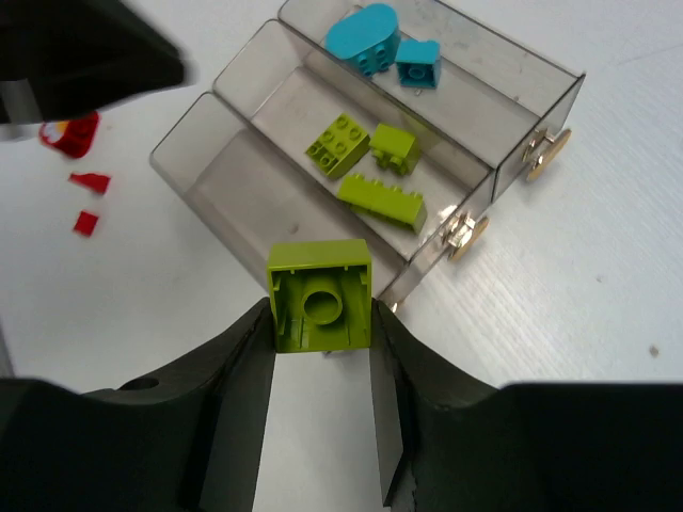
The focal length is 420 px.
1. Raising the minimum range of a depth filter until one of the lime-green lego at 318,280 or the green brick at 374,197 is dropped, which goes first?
The lime-green lego
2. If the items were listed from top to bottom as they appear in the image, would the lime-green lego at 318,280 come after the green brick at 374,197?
Yes
